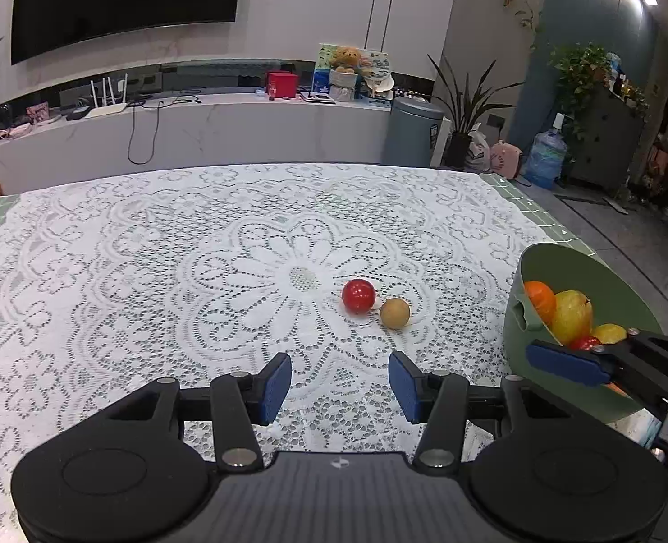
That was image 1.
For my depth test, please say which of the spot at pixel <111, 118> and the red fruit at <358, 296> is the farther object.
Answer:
The spot at pixel <111, 118>
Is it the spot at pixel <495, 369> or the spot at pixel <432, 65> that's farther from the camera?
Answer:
The spot at pixel <432, 65>
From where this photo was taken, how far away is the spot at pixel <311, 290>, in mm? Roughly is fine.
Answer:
Around 309mm
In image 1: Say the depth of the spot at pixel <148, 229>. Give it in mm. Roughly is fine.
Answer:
Around 354mm
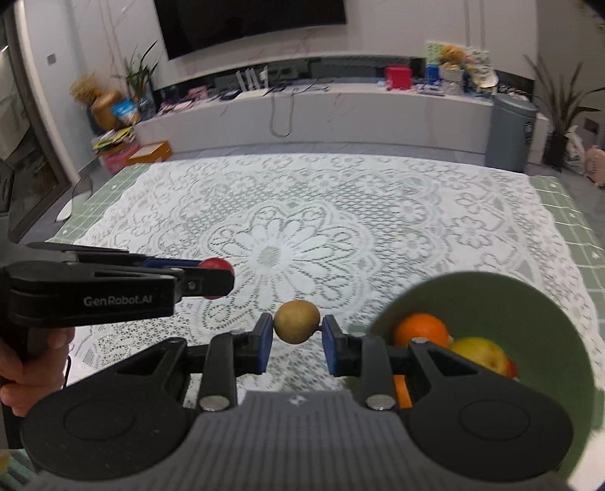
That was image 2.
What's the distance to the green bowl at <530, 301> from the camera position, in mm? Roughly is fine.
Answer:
Around 172mm
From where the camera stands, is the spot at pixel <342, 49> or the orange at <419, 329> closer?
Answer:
The orange at <419, 329>
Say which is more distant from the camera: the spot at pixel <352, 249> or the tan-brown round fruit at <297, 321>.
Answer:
The spot at pixel <352, 249>
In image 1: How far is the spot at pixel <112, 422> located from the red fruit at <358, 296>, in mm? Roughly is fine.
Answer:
Around 237mm
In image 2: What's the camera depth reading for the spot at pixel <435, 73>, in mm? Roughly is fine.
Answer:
Around 1244mm
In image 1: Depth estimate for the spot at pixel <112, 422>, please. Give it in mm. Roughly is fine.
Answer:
Around 61mm
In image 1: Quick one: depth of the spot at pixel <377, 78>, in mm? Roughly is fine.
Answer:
Around 1589mm
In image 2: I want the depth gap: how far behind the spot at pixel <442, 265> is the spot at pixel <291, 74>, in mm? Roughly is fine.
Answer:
Around 1223mm
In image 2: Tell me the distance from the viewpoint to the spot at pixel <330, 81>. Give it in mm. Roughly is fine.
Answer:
Around 1521mm
